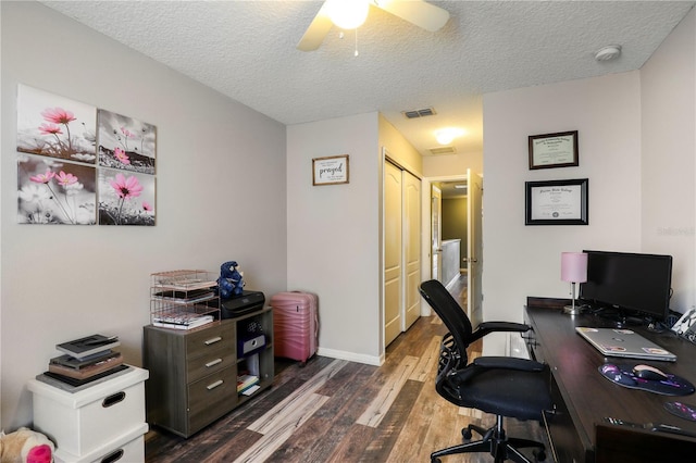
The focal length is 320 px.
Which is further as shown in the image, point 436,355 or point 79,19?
point 436,355

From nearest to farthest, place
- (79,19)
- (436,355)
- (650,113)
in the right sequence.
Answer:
(79,19), (650,113), (436,355)

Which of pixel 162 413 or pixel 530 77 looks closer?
pixel 162 413

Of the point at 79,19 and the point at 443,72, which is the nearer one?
the point at 79,19

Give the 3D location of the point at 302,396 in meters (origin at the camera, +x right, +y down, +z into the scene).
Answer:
(-0.36, 1.30, 2.50)

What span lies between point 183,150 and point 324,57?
1.24 meters

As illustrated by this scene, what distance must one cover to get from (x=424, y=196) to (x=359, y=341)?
249 centimetres

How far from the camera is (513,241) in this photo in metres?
2.63

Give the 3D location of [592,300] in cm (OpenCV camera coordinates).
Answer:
(161, 45, 209)

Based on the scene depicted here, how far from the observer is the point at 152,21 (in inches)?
69.8

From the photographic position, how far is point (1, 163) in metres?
1.49

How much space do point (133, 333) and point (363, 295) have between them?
6.20ft

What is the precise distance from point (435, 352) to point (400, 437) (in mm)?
1555

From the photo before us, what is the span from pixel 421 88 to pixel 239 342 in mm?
2478

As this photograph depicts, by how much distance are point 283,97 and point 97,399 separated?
2425mm

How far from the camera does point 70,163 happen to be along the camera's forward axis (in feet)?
5.65

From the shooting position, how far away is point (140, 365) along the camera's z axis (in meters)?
2.06

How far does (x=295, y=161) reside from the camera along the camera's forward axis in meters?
3.47

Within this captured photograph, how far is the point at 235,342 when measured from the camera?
7.39 feet

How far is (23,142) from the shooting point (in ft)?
5.10

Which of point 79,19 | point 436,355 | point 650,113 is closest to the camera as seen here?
point 79,19

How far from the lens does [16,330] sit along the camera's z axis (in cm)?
154

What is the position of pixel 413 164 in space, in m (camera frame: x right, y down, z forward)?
(0.90, -0.91, 4.32)
